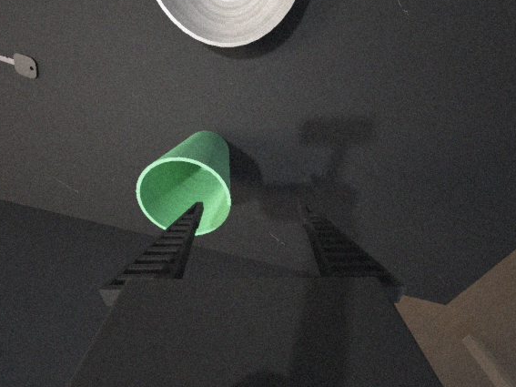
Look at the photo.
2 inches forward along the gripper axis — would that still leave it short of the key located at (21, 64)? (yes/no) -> yes
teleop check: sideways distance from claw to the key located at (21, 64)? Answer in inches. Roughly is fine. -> 10 to the left
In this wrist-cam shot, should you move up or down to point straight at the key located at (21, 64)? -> up
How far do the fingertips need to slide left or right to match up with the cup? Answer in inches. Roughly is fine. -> 3 to the left
